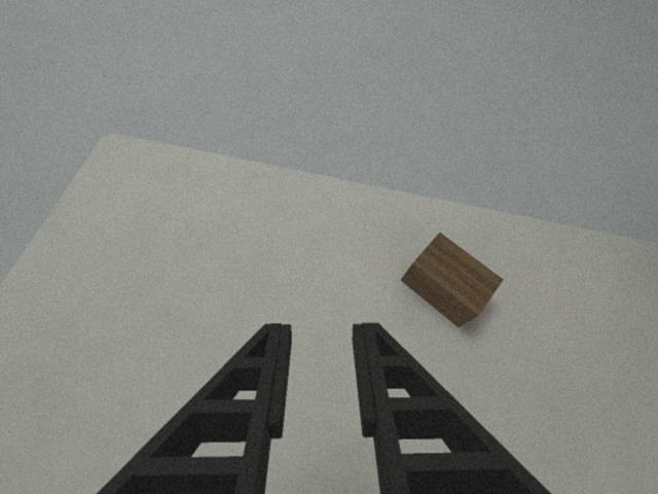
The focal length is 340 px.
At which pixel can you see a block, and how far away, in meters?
(451, 280), 0.200 meters

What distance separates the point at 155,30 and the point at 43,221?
0.216 meters

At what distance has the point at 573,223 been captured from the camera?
26.4 cm

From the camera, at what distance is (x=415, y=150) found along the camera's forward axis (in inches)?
11.19

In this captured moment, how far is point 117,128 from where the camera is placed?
0.874 ft

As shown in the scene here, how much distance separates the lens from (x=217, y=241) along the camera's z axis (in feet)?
0.745

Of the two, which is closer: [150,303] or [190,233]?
[150,303]

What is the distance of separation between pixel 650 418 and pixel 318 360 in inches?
7.77

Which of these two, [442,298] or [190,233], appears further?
[190,233]

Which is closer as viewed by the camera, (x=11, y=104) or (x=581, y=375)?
(x=581, y=375)

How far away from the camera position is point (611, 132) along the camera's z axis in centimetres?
31.8

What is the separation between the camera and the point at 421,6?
1.272 ft

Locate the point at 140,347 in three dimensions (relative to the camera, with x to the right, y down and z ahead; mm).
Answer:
(-106, 56, 192)

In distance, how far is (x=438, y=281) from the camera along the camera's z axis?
7.82 inches

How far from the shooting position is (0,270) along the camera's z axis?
0.207 meters

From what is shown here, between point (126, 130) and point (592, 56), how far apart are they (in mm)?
473

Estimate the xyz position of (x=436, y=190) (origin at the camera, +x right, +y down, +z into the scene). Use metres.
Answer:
(0.084, -0.044, 0.266)

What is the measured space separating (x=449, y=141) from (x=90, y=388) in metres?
0.304
